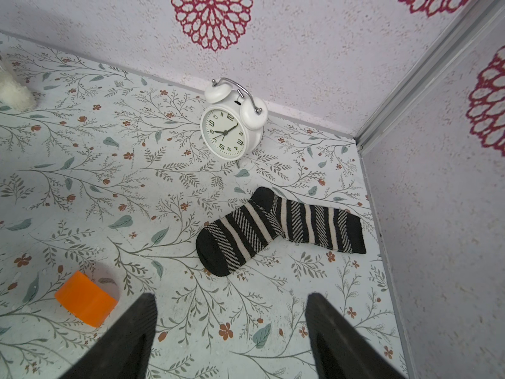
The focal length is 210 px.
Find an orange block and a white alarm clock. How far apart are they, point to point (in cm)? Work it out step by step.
Orange block: at (80, 295), depth ≈ 24.0 cm
White alarm clock: at (232, 121), depth ≈ 36.7 cm
Offset in the image plane ≈ 27.9 cm
Depth offset = 36.7 − 24.0 = 12.7 cm
Distance = √(offset in the image plane² + depth offset²) = √(27.9² + 12.7²) = 30.7 cm
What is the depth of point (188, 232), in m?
0.340
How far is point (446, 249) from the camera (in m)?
0.342
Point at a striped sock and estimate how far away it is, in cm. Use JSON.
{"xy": [230, 241], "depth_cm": 33.7}
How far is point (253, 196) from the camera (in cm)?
39.1
